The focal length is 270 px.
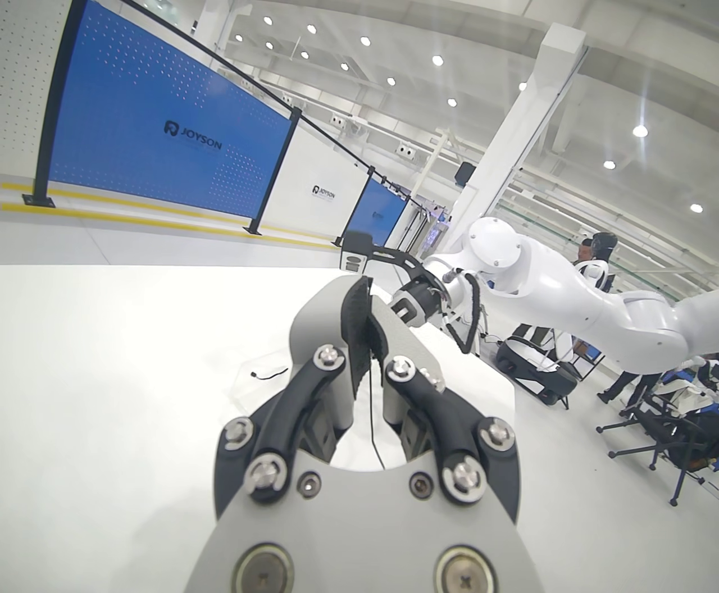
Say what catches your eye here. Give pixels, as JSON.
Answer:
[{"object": "thin black zip tie", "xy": [371, 405]}]

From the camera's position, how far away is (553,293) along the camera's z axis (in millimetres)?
329

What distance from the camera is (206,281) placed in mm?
433

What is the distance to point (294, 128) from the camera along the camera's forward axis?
244.7 centimetres

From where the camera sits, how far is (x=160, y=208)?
1.925 meters

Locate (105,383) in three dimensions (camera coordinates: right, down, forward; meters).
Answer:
(-0.224, 0.075, 0.219)

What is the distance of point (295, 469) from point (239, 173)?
264.6 centimetres

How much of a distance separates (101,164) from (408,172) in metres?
4.876

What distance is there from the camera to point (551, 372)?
2.563 meters

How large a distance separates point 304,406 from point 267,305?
0.416m

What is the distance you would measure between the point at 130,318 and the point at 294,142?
2835mm

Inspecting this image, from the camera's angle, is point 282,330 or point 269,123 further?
point 269,123

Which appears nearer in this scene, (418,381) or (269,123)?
(418,381)

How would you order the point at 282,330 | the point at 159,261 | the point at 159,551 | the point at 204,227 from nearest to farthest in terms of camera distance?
the point at 159,551 → the point at 282,330 → the point at 159,261 → the point at 204,227

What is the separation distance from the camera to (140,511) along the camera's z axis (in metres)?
0.160

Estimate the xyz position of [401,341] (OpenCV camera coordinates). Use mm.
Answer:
(14, 17, 103)

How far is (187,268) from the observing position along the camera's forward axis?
43.5 cm

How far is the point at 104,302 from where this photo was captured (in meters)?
0.293
